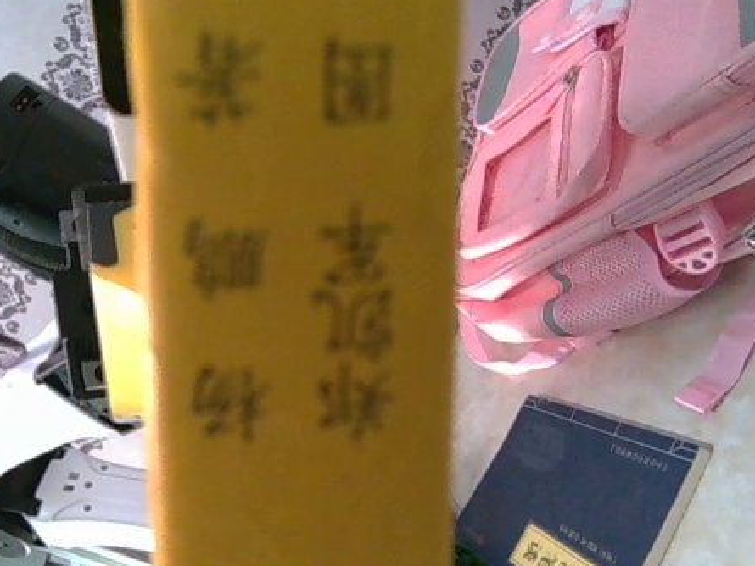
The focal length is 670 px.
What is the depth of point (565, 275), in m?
0.432
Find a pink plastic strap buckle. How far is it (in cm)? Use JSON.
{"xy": [689, 241], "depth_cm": 35.6}
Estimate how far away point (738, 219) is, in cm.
34.2
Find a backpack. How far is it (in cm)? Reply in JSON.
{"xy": [660, 122], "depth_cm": 35.5}
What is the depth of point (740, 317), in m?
0.377
